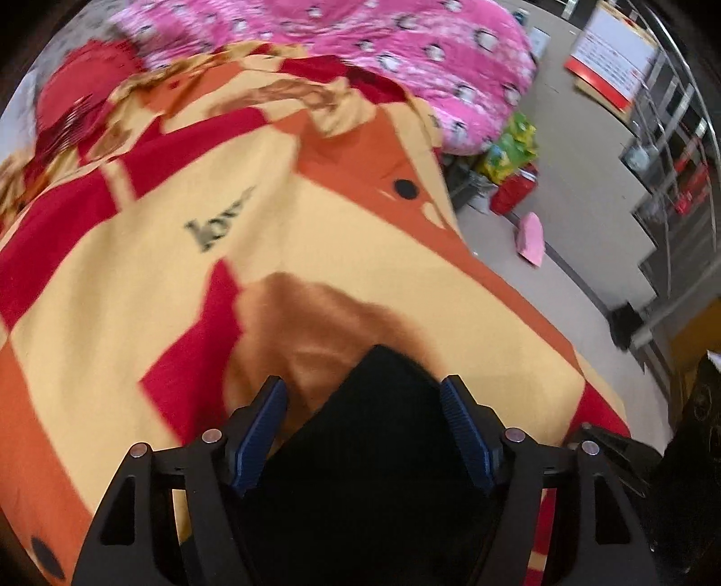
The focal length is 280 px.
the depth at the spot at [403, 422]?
Around 12.6 cm.
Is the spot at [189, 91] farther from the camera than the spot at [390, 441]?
Yes.
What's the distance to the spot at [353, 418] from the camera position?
Approximately 12.8 cm.
